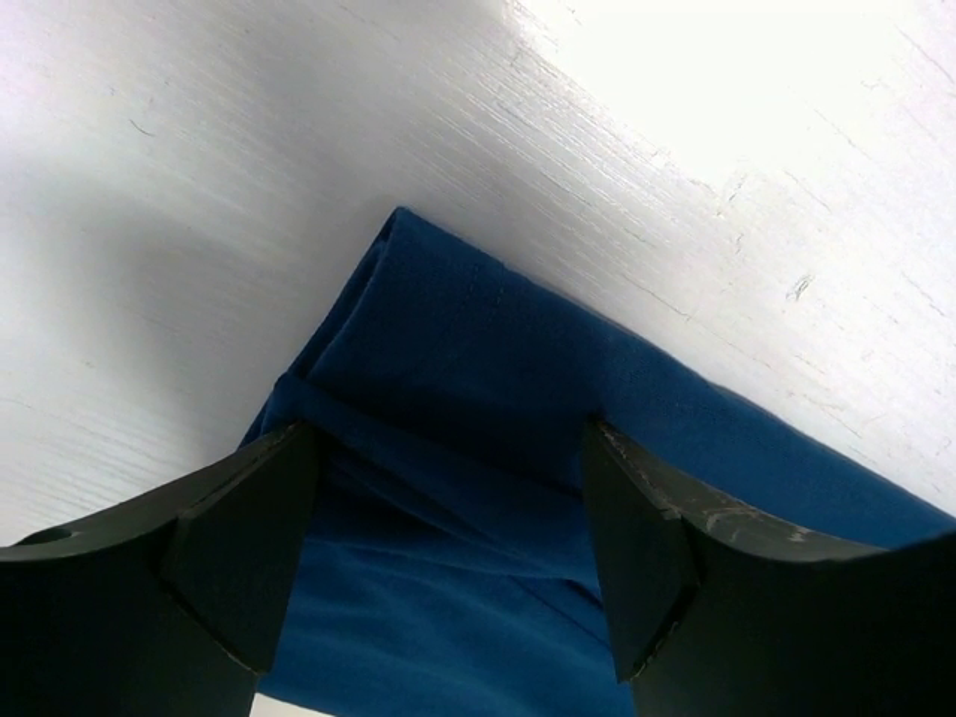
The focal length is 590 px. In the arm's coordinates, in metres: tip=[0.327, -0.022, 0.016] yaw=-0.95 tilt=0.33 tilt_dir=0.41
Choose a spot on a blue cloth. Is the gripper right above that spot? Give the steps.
Blue cloth: at (445, 598)
Going straight down, the gripper lands at: (445, 430)
Error right in the image ≈ -0.001 m
Error up in the image ≈ -0.058 m
Image right, in the arm's axes = (cos(yaw), sin(yaw)) = (cos(-0.95), sin(-0.95)) = (0.582, -0.813)
Image up, in the arm's axes = (-sin(yaw), cos(yaw)) = (0.813, 0.582)
Move = error right · image right + error up · image up = -0.001 · (0.582, -0.813) + (-0.058) · (0.813, 0.582) = (-0.048, -0.033) m
Goal = tip + move = (0.327, -0.022) + (-0.048, -0.033) = (0.279, -0.055) m
Distance to move = √((-0.048)² + (-0.033)²) = 0.058 m
Lined up (within 0.02 m)? 0.058 ≥ 0.02, so no
